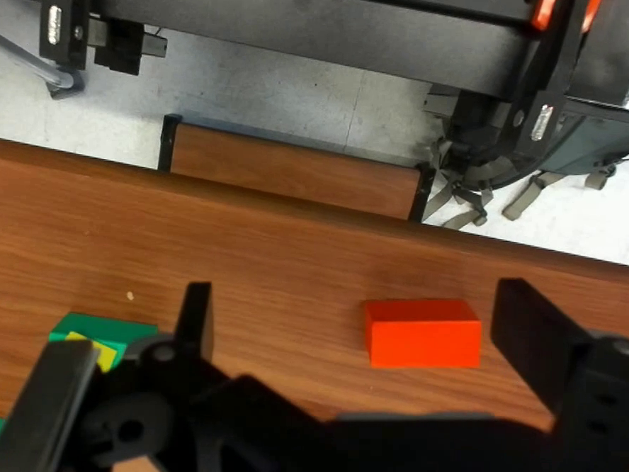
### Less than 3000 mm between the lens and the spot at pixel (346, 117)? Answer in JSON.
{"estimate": true}

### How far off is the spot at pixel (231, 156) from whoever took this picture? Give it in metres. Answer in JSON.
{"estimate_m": 1.067}

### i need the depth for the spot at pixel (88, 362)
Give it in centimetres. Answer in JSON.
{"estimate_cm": 10.4}

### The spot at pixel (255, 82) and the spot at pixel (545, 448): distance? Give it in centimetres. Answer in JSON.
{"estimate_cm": 105.8}

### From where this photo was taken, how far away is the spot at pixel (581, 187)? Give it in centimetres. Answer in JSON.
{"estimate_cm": 123.7}

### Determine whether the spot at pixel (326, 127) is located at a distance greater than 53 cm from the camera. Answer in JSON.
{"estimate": true}

